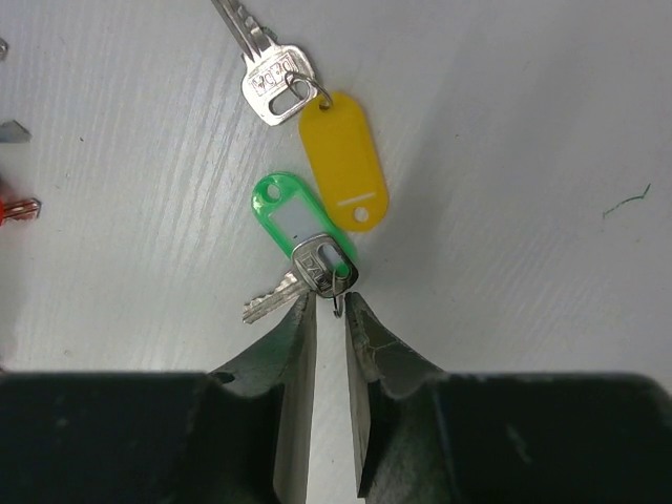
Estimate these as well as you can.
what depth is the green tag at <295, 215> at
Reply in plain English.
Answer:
The estimated depth of the green tag at <295, 215> from the camera is 15.0 cm.
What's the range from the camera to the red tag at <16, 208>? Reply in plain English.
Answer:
The red tag at <16, 208> has a depth from the camera of 15.8 cm.
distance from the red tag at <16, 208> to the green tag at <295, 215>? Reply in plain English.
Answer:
The red tag at <16, 208> and the green tag at <295, 215> are 11.0 cm apart.
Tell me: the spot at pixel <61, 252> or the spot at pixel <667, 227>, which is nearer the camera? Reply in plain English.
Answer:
Of the spot at pixel <667, 227> and the spot at pixel <61, 252>, the one nearer the lens is the spot at pixel <667, 227>.
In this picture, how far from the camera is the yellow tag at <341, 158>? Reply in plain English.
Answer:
The distance between the lens and the yellow tag at <341, 158> is 14.0 cm.
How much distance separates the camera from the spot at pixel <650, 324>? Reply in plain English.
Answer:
Seen from the camera, the spot at pixel <650, 324> lies at a depth of 15.2 cm.
